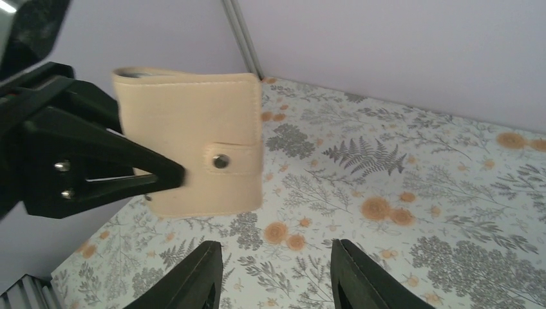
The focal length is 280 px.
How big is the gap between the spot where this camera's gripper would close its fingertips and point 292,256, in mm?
369

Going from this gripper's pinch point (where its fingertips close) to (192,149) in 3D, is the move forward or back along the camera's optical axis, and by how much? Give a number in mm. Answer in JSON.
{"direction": "forward", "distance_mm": 67}

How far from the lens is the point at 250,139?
16.1cm

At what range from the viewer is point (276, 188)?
1.777 feet

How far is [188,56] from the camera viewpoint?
67.1 centimetres

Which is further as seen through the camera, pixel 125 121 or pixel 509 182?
pixel 509 182

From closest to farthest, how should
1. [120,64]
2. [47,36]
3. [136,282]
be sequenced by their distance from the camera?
[47,36] < [136,282] < [120,64]

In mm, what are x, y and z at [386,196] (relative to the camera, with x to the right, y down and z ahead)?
(190, 67, 465)

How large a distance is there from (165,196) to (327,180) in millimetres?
381

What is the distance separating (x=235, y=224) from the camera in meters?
0.510

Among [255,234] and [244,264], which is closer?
[244,264]

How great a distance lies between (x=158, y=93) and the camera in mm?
140

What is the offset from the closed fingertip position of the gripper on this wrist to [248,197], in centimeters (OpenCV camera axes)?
(-1.9, -0.6, 9.2)

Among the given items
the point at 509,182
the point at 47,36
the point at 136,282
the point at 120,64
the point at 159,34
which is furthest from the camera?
the point at 159,34

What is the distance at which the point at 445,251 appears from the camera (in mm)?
385

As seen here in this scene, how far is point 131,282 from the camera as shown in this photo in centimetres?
48.8

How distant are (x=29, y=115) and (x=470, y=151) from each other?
0.577 metres

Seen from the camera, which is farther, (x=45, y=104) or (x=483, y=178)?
(x=483, y=178)

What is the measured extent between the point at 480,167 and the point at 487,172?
0.014m

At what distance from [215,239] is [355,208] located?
0.837ft

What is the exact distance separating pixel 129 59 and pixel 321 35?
1.364ft

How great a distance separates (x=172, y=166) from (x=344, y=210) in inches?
14.35

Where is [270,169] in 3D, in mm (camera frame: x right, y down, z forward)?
(-7, 26, 579)

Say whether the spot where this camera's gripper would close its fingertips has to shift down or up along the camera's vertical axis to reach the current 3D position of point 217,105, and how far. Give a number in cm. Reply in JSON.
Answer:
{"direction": "up", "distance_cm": 6.1}

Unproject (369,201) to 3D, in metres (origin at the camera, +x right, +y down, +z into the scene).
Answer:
(0.163, 0.075, 0.469)

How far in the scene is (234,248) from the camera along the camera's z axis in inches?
18.81

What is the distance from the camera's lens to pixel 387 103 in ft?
2.017
